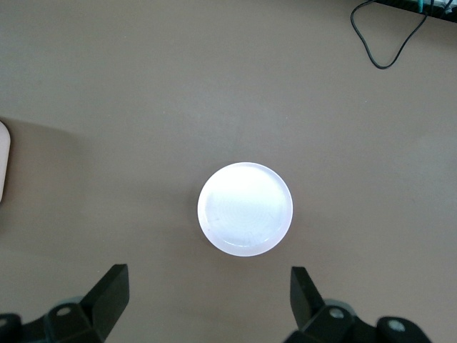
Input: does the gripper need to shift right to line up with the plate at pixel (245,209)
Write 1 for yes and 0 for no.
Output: 1
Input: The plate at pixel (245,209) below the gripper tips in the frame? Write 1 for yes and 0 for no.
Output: 0
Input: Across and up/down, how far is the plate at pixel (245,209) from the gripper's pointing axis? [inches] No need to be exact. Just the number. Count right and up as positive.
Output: (2, -2)
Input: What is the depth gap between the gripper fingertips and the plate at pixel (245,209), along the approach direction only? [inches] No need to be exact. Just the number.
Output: 15
